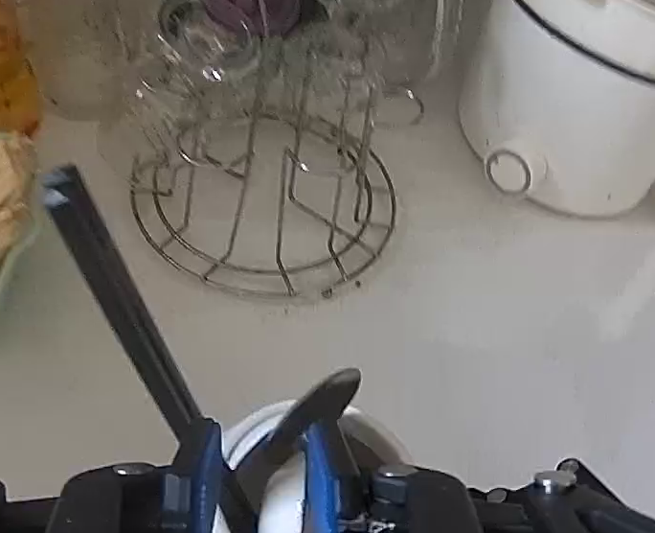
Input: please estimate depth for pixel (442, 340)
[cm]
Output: About 42.3 centimeters from the camera.
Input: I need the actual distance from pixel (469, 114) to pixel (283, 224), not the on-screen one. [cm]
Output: 17.2 centimeters
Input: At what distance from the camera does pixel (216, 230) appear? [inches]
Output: 17.4 inches, roughly.
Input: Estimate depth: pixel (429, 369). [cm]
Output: Estimated at 40.8 centimeters.
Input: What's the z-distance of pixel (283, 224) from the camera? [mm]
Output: About 454 millimeters.
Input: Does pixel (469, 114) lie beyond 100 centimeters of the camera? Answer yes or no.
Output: No
